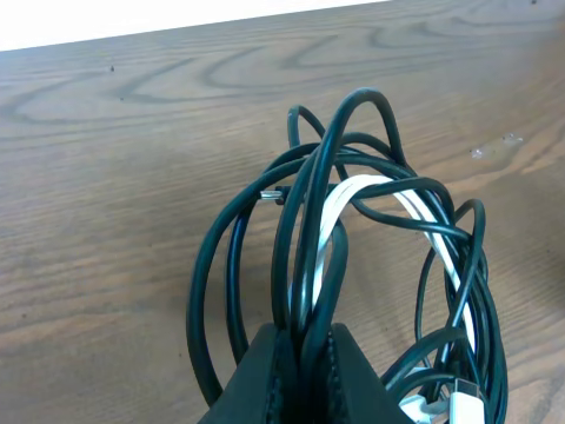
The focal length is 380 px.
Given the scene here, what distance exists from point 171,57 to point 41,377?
0.36m

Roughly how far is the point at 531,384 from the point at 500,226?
0.501ft

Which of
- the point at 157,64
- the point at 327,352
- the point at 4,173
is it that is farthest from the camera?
the point at 157,64

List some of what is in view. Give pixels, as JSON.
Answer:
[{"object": "cables", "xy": [345, 192]}]

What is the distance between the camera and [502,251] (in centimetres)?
36.6

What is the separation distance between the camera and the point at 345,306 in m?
0.32

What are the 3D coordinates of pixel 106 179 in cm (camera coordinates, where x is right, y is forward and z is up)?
(-16.4, 36.6, 3.0)

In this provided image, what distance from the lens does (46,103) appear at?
408mm

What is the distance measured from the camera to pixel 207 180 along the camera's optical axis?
0.38 metres

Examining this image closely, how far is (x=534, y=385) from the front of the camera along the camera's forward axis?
0.30m

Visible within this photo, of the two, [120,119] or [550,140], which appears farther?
[550,140]

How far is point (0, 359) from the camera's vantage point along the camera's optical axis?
28.0 cm

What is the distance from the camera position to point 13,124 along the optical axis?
38.9 cm

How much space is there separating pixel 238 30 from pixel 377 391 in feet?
1.73

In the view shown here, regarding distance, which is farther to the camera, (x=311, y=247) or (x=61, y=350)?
(x=61, y=350)

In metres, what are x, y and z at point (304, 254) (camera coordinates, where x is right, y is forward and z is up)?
(0.006, 0.097, -0.011)

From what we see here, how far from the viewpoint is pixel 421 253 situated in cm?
35.6

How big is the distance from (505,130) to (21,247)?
20.83 inches
